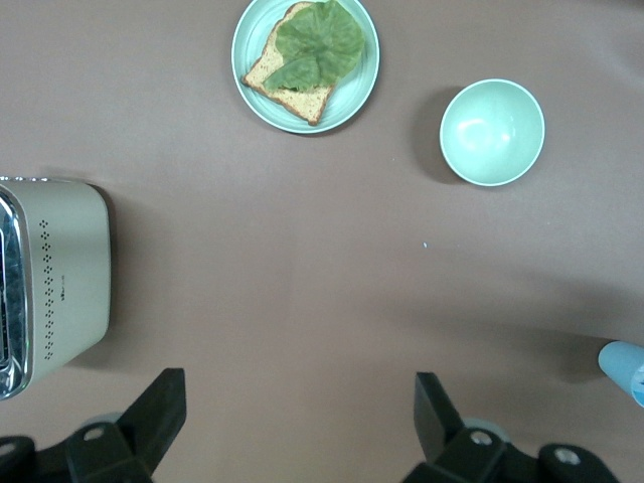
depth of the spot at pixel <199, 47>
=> 545 millimetres
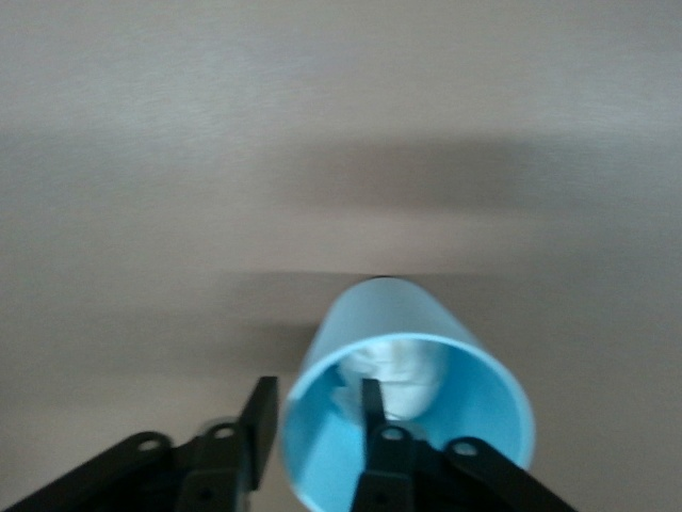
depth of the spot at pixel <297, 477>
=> 133 millimetres
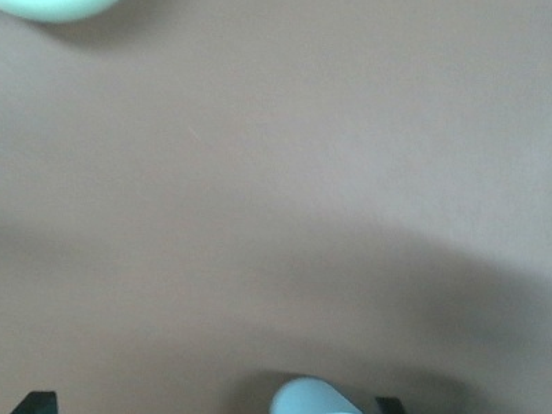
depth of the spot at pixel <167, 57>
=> 383 millimetres
